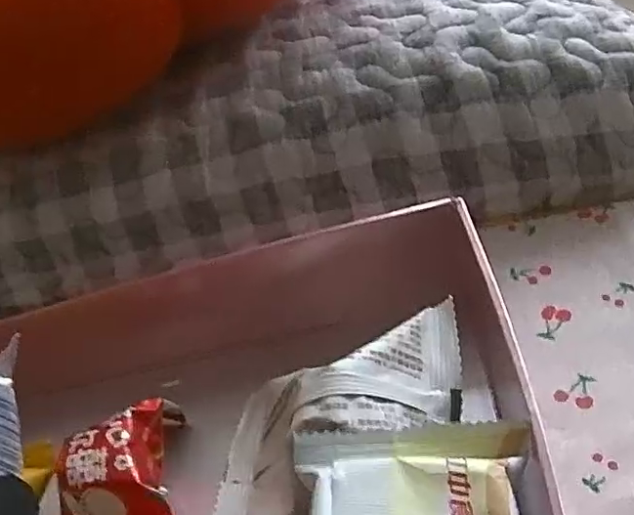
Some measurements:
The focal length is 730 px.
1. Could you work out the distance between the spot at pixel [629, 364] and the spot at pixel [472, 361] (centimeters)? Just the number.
5.9
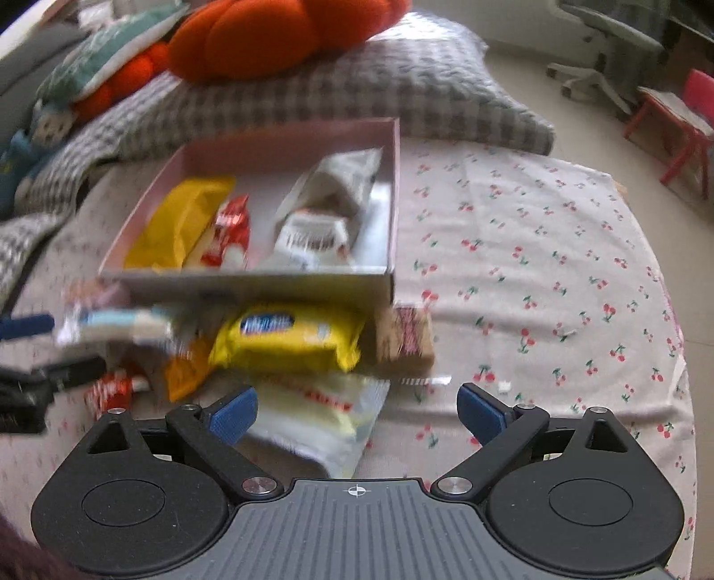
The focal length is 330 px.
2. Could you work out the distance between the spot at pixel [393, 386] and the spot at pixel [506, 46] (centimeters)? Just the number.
226.4
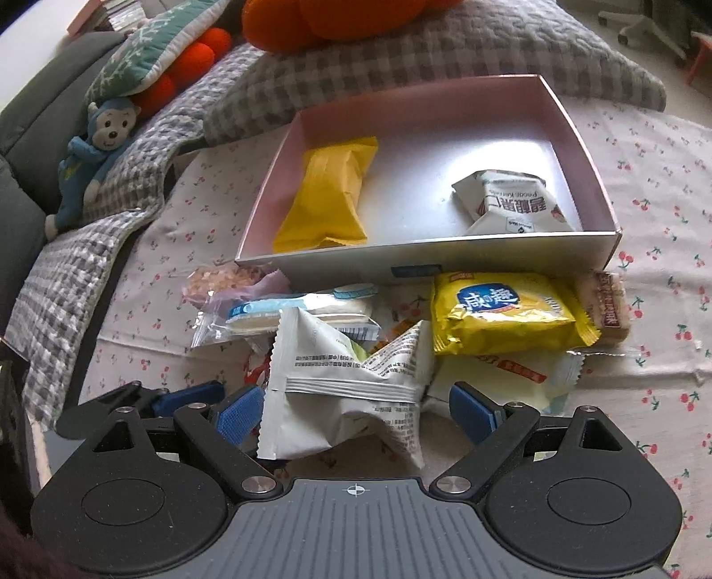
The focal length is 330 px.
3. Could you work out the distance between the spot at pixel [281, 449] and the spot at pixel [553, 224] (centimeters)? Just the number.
19.5
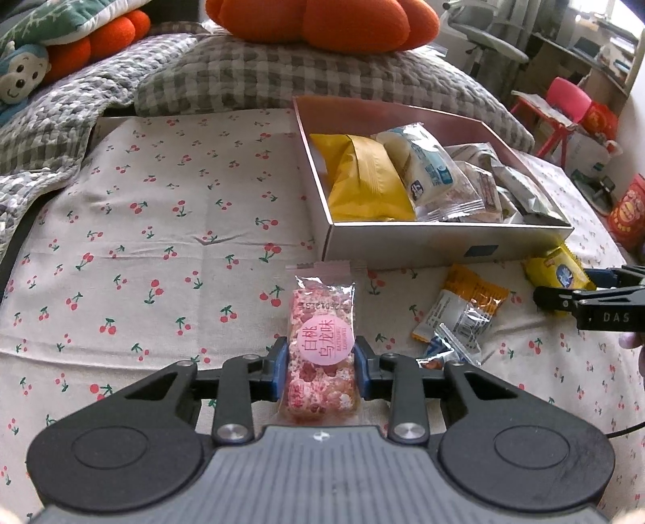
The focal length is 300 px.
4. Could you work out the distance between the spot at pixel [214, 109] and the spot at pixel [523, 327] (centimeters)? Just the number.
40.1
